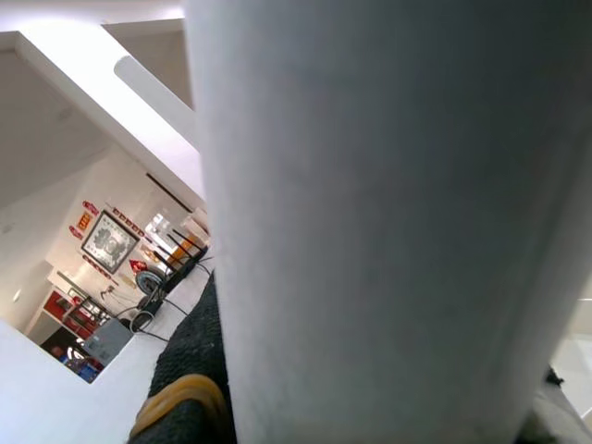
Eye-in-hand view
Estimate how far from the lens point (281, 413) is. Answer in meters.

0.069 meters.

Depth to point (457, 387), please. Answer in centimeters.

6.5 centimeters.

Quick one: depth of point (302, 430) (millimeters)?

69 millimeters.

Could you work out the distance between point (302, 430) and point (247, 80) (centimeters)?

6.1 centimeters.

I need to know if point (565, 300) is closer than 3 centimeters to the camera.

No.

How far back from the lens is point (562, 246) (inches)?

2.6 inches.

